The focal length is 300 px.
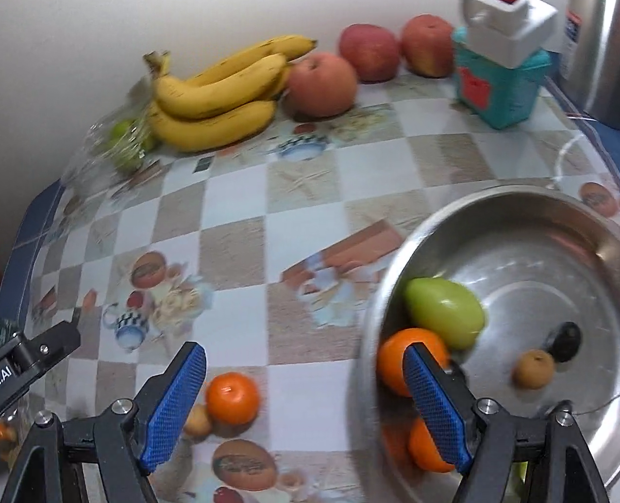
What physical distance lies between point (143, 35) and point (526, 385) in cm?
57.1

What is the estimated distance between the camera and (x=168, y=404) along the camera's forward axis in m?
0.073

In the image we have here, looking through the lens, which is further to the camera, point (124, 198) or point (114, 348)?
point (124, 198)

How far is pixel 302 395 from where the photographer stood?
185mm

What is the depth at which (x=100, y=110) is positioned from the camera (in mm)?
386

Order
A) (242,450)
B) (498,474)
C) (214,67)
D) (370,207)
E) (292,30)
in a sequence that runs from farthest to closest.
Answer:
(292,30) → (214,67) → (370,207) → (242,450) → (498,474)

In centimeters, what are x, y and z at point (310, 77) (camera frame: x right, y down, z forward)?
(0.2, -17.0, 25.5)

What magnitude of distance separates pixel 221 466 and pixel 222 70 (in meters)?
0.396

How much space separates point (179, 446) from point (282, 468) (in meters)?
0.090

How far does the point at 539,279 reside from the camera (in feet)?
0.563

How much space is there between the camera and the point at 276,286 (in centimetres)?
22.5

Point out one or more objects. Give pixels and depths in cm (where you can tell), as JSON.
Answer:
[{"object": "small brown fruit", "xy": [198, 420], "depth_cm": 17.3}, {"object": "steel bowl", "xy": [610, 244]}]

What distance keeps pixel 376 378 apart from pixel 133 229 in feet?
0.991

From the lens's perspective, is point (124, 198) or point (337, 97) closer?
point (337, 97)

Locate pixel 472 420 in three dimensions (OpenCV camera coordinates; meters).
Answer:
(0.046, 0.046, 0.064)

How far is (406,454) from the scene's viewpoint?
136 millimetres

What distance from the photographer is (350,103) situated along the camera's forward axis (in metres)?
0.282

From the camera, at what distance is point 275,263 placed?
0.233 m
